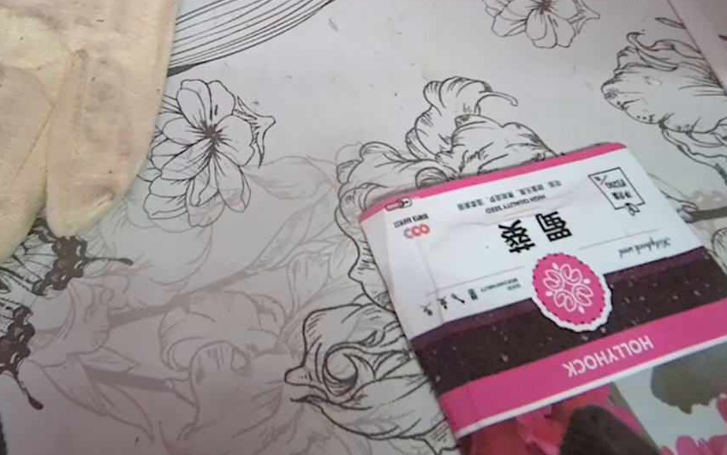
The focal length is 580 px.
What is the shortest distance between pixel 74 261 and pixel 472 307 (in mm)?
128

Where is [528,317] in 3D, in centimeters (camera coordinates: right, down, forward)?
(4.9, 2.4, 19.6)

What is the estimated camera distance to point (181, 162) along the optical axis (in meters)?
0.206

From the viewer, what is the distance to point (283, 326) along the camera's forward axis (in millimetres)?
186

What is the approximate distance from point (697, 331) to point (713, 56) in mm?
135

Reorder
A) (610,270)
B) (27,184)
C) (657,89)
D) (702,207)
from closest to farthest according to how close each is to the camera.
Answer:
(27,184) → (610,270) → (702,207) → (657,89)

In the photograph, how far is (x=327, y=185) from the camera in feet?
0.693

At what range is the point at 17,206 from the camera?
17.6 cm

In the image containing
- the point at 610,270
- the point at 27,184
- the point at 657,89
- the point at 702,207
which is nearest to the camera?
the point at 27,184

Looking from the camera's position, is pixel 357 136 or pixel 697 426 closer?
pixel 697 426

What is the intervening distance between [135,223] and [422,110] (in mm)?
119

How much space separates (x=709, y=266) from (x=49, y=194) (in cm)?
22.2

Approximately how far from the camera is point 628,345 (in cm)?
19.7

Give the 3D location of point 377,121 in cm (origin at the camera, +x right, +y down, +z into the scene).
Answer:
(0.4, -4.1, 22.9)

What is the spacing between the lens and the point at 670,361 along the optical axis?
0.197 metres

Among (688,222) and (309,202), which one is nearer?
(309,202)

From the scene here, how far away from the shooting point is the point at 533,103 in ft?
0.808

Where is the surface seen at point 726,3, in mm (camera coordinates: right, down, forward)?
(177, -106, 297)

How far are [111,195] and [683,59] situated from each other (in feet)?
0.824

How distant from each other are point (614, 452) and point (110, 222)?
6.22 inches

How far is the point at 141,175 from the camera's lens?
20.1cm

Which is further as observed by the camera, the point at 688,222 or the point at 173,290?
the point at 688,222

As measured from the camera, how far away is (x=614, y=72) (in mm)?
262
